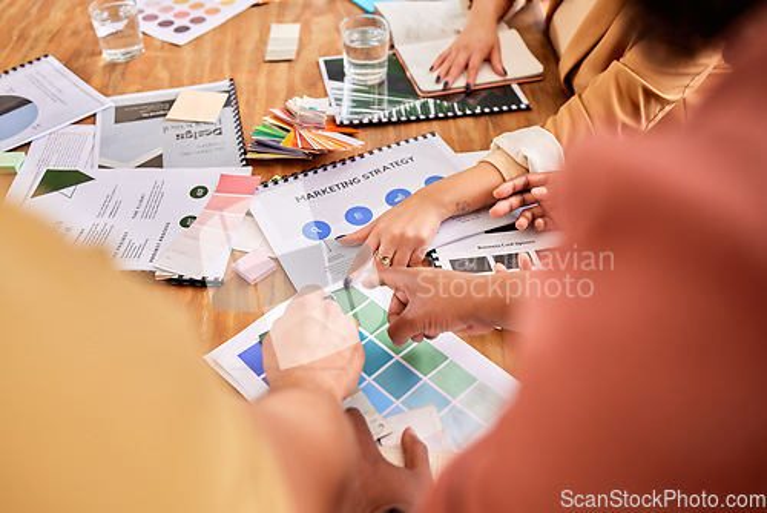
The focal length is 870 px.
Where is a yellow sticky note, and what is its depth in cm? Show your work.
Position in the image: (197, 106)
Endpoints: (167, 112), (226, 100)
Size in the image = sqrt((226 - 167)**2 + (112 - 100)**2) = 60 px
Real size ~ 7.4 cm
Depth = focal length * real size / size in the image = 870 * 7.4 / 60 = 107.3 cm
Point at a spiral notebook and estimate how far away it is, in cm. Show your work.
Position in the image: (352, 206)
Endpoints: (266, 234), (462, 166)
Size in the image = sqrt((462 - 266)**2 + (234 - 166)**2) = 207 px
Real size ~ 22.6 cm
Depth = focal length * real size / size in the image = 870 * 22.6 / 207 = 95.0 cm
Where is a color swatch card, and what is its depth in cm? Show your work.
Position in the image: (390, 369)
Endpoints: (221, 344), (516, 390)
Size in the image = sqrt((516 - 221)**2 + (390 - 344)**2) = 299 px
Real size ~ 27.6 cm
Depth = focal length * real size / size in the image = 870 * 27.6 / 299 = 80.3 cm
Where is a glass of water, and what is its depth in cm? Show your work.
Position in the image: (365, 48)
Endpoints: (364, 14), (367, 85)
Size in the image = sqrt((367 - 364)**2 + (85 - 14)**2) = 71 px
Real size ~ 9.0 cm
Depth = focal length * real size / size in the image = 870 * 9.0 / 71 = 110.3 cm
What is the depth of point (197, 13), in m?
1.263
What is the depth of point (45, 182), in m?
0.975
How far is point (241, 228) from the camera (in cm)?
90.9
